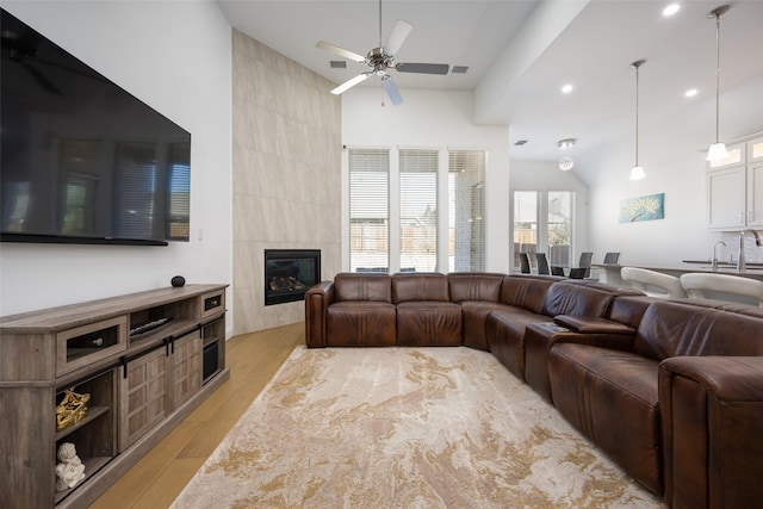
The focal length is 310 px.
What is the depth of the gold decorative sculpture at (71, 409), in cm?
134.0
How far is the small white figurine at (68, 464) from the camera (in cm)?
128.5
